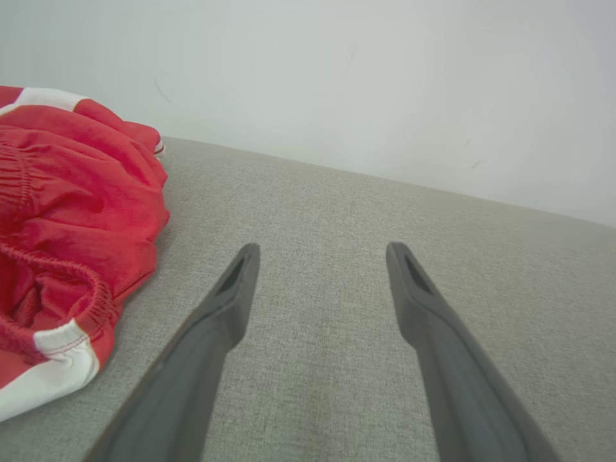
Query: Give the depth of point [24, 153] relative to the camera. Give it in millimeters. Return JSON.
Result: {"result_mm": 185}
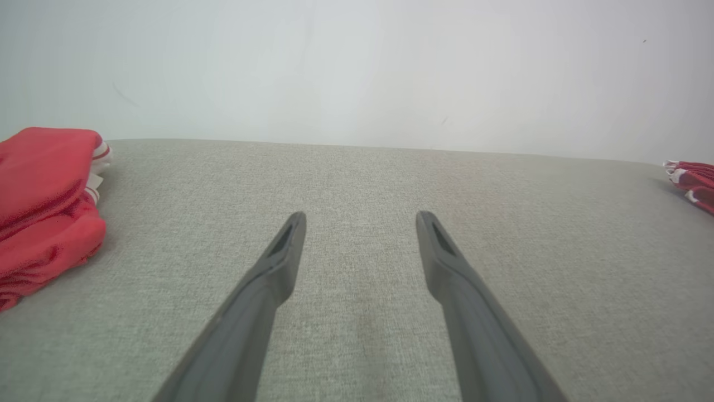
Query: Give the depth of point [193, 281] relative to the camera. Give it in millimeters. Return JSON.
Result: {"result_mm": 169}
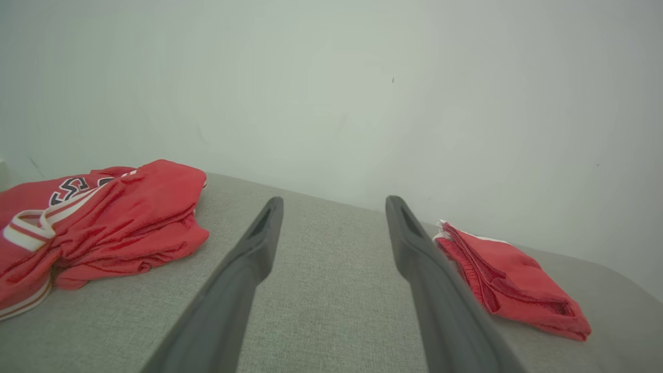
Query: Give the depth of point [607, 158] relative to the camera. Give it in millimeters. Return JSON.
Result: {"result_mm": 595}
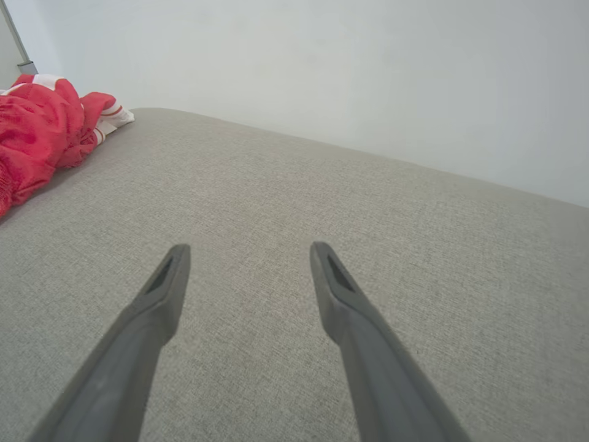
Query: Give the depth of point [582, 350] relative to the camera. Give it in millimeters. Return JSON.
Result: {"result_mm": 180}
